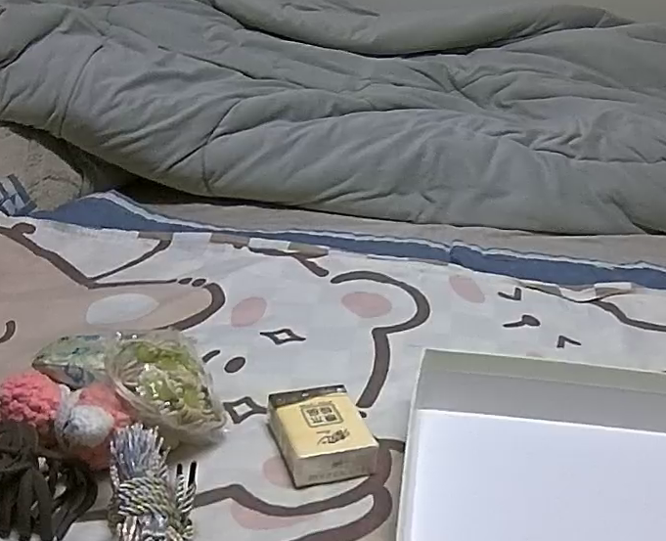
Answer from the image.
Checking: how far is the spot at 539,463 from my camera right now?
A. 93 cm B. 46 cm C. 66 cm

B. 46 cm

Checking: how far is the spot at 534,88 from my camera right now?
A. 247 cm B. 376 cm C. 162 cm D. 106 cm

D. 106 cm

Checking: how far is the spot at 64,71 from my camera right now?
A. 145 cm B. 50 cm C. 85 cm D. 29 cm

C. 85 cm

Checking: how far is the spot at 25,236 from my camera right now?
A. 72 cm B. 105 cm

A. 72 cm

